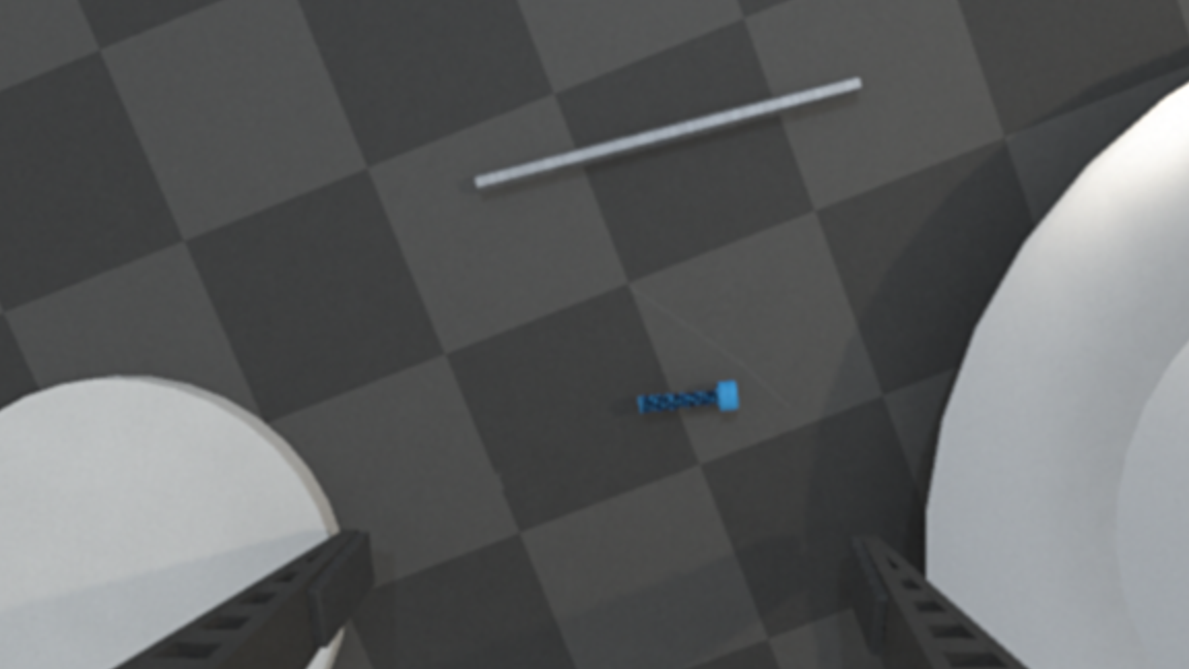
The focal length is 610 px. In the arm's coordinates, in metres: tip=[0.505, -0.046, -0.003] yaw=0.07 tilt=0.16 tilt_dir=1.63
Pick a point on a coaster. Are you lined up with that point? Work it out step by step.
Coaster: pixel (108, 537)
Where the gripper would land: (614, 538)
Error right in the picture: about -0.111 m
Error up in the picture: about 0.002 m
Picture right, in the arm's axes = (cos(yaw), sin(yaw)) = (cos(0.07), sin(0.07)) = (0.998, 0.070)
Picture up, in the arm's axes = (-sin(yaw), cos(yaw)) = (-0.070, 0.998)
Move = error right * picture right + error up * picture up = -0.111 * (0.998, 0.070) + 0.002 * (-0.070, 0.998) = (-0.111, -0.006) m
Goal = tip + move = (0.505, -0.046) + (-0.111, -0.006) = (0.394, -0.052) m
Length of the move = sqrt((-0.111)^2 + (-0.006)^2) = 0.111 m
Lined up (within 0.02 m)? 0.111 >= 0.02, so no
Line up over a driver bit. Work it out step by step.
Driver bit: pixel (667, 133)
Where the gripper would land: (614, 538)
Error right in the picture: about 0.012 m
Error up in the picture: about 0.090 m
Picture right, in the arm's axes = (cos(yaw), sin(yaw)) = (cos(0.07), sin(0.07)) = (0.998, 0.070)
Picture up, in the arm's axes = (-sin(yaw), cos(yaw)) = (-0.070, 0.998)
Move = error right * picture right + error up * picture up = 0.012 * (0.998, 0.070) + 0.090 * (-0.070, 0.998) = (0.006, 0.091) m
Goal = tip + move = (0.505, -0.046) + (0.006, 0.091) = (0.511, 0.045) m
Length of the move = sqrt(0.006^2 + 0.091^2) = 0.091 m
Lined up already (within 0.02 m)? 0.091 >= 0.02, so no
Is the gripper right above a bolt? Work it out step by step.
Bolt: pixel (694, 399)
Where the gripper would land: (614, 538)
Error right in the picture: about 0.018 m
Error up in the picture: about 0.034 m
Picture right, in the arm's axes = (cos(yaw), sin(yaw)) = (cos(0.07), sin(0.07)) = (0.998, 0.070)
Picture up, in the arm's axes = (-sin(yaw), cos(yaw)) = (-0.070, 0.998)
Move = error right * picture right + error up * picture up = 0.018 * (0.998, 0.070) + 0.034 * (-0.070, 0.998) = (0.016, 0.035) m
Goal = tip + move = (0.505, -0.046) + (0.016, 0.035) = (0.521, -0.011) m
Length of the move = sqrt(0.016^2 + 0.035^2) = 0.038 m
Lined up (within 0.02 m)? 0.038 >= 0.02, so no
